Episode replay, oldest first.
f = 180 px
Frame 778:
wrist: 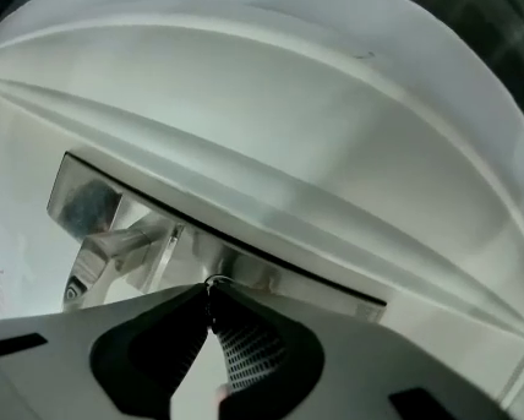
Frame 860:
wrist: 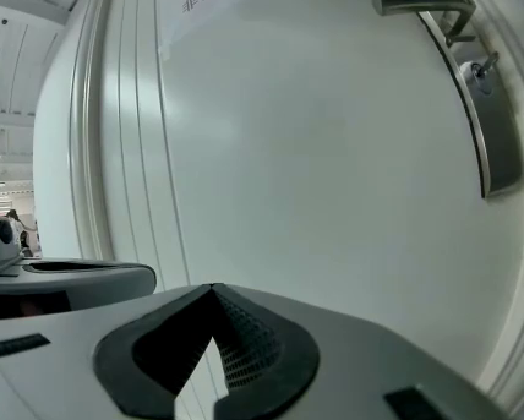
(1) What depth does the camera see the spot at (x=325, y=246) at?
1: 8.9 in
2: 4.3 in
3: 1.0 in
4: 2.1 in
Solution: 1
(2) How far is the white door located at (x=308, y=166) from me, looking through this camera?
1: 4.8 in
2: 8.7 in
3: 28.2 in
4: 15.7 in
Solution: 2
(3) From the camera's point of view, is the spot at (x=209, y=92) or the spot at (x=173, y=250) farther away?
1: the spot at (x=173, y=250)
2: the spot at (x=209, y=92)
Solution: 1
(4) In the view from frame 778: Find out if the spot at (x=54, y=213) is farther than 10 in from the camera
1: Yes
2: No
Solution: 2
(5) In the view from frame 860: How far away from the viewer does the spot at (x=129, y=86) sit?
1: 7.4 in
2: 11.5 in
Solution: 2
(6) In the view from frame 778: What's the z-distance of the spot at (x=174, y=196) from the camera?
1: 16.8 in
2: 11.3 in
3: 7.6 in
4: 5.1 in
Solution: 4
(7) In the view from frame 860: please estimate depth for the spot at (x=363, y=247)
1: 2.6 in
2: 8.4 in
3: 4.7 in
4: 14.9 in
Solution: 2
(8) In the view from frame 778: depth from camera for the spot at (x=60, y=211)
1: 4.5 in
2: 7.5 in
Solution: 1
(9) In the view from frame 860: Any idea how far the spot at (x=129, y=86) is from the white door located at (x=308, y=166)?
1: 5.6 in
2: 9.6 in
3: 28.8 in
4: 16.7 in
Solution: 4
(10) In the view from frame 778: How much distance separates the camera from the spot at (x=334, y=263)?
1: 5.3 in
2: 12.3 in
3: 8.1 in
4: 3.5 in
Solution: 1
